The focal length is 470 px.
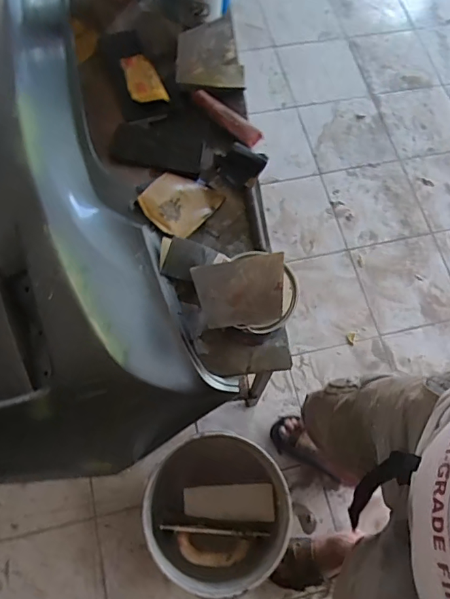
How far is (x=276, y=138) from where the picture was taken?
165.1cm

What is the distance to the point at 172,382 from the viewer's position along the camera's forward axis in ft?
2.36

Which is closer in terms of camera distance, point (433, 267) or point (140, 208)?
point (140, 208)

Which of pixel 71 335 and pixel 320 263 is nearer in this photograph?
pixel 71 335

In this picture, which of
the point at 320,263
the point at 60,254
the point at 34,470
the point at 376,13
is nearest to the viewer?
the point at 60,254

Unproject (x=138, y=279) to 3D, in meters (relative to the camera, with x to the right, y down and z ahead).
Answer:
(-0.135, -0.031, 0.738)

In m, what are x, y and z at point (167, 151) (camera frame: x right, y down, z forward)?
(-0.108, -0.278, 0.893)

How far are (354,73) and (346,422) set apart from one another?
1.45 meters

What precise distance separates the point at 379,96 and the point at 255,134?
3.430 ft

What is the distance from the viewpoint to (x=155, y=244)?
0.78 meters

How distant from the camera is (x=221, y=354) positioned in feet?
2.55

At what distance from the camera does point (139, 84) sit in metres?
0.91

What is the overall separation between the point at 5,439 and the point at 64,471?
5.14 inches

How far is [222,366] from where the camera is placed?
30.28 inches

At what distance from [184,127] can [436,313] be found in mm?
973

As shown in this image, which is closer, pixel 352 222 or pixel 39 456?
pixel 39 456

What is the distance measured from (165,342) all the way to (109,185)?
30.5 centimetres

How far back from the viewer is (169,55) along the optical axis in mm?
1061

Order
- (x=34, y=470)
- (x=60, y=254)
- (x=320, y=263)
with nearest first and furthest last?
(x=60, y=254), (x=34, y=470), (x=320, y=263)

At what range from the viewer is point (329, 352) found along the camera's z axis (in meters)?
1.37

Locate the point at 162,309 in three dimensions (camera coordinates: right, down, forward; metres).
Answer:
(-0.098, 0.015, 0.741)

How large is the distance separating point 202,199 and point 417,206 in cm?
98.5

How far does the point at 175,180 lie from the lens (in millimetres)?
865
